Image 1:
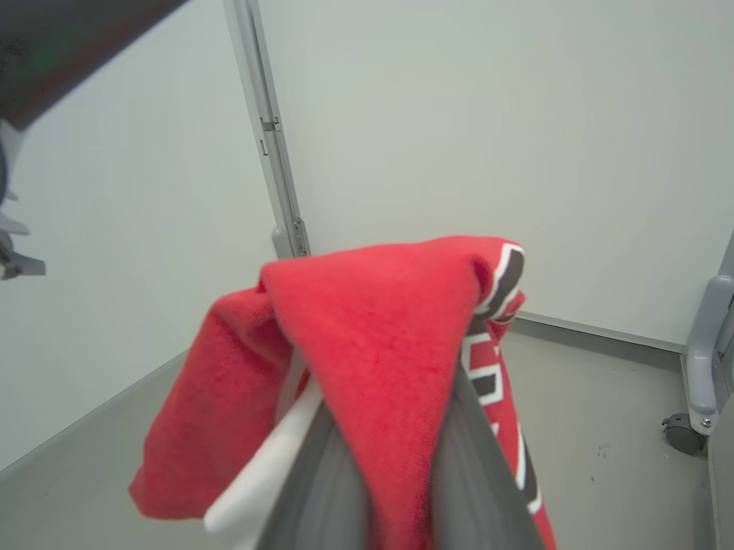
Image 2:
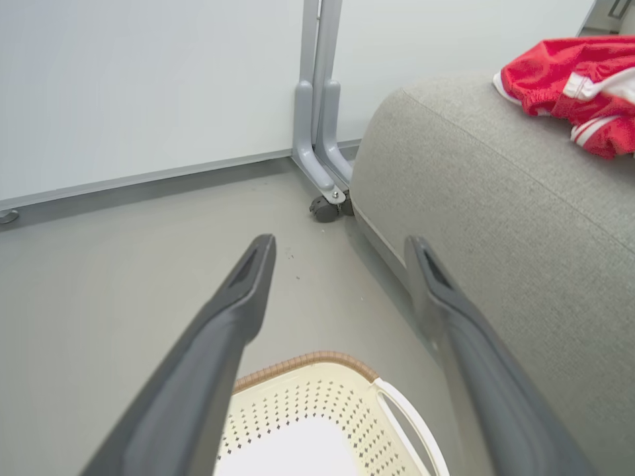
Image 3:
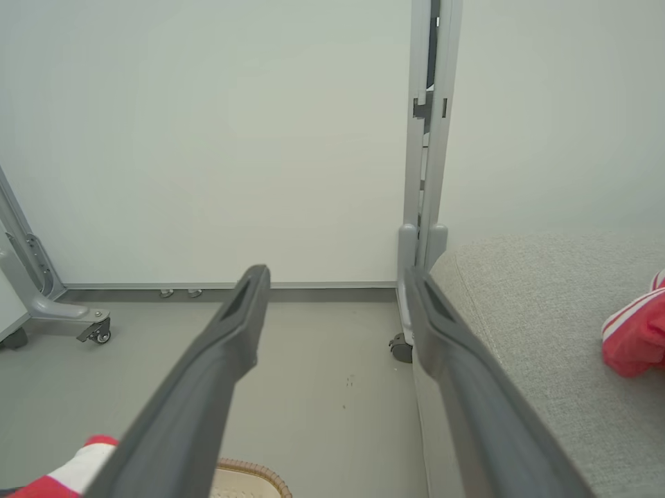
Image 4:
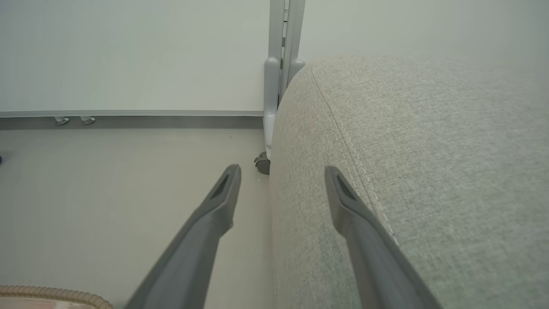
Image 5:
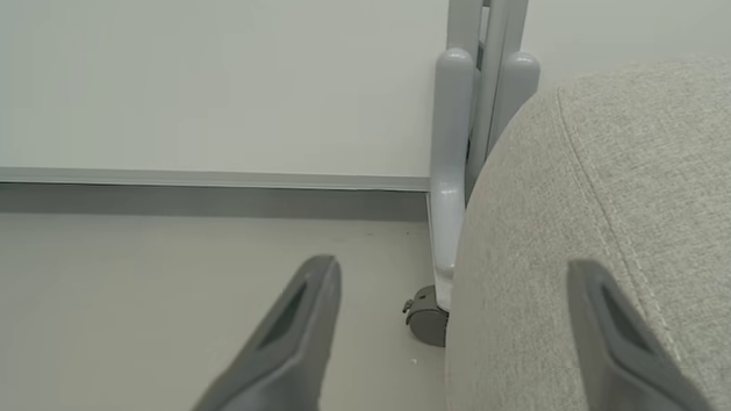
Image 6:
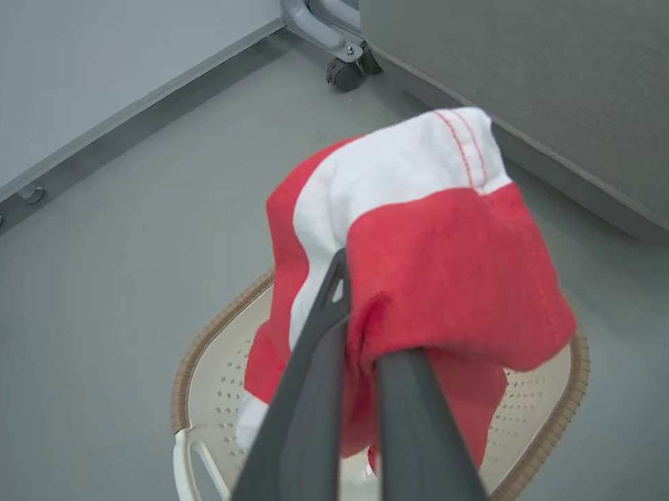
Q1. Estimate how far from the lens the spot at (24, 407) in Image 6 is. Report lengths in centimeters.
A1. 46 cm.

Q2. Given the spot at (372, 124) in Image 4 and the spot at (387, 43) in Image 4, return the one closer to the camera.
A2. The spot at (372, 124) in Image 4.

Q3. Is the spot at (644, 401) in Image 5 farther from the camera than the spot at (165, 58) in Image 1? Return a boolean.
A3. False

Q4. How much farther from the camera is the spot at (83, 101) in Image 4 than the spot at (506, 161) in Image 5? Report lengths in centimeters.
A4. 27 cm.

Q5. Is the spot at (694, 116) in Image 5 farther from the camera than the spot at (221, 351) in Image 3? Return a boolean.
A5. True

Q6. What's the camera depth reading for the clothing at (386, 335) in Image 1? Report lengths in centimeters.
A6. 7 cm.

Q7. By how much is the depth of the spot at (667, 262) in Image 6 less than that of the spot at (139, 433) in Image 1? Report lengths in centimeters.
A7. 35 cm.

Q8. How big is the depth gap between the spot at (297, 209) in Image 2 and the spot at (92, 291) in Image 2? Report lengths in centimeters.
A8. 19 cm.

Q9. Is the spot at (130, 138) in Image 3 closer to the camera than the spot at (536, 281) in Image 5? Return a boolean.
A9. False

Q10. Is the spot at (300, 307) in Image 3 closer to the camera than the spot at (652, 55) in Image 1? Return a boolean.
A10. False

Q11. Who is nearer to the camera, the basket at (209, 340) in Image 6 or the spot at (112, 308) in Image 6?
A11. The basket at (209, 340) in Image 6.

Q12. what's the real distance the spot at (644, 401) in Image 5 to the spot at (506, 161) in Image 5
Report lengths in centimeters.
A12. 25 cm.

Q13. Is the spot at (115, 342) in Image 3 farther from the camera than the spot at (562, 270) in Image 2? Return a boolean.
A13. True

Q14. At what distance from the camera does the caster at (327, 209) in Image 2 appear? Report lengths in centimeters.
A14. 70 cm.

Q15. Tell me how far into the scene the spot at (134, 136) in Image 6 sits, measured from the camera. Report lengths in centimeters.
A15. 67 cm.

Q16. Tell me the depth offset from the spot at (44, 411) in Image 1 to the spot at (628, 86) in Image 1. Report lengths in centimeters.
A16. -10 cm.

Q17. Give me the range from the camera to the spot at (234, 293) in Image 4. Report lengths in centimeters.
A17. 36 cm.

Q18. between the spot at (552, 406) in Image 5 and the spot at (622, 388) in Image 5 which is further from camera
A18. The spot at (552, 406) in Image 5.

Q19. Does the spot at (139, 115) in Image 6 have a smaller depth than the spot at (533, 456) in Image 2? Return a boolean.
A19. False

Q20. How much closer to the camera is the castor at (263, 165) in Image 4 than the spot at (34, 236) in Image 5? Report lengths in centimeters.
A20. 18 cm.

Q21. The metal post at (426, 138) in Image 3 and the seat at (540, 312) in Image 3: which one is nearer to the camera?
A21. The seat.

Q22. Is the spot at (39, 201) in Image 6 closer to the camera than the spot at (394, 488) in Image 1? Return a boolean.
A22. False

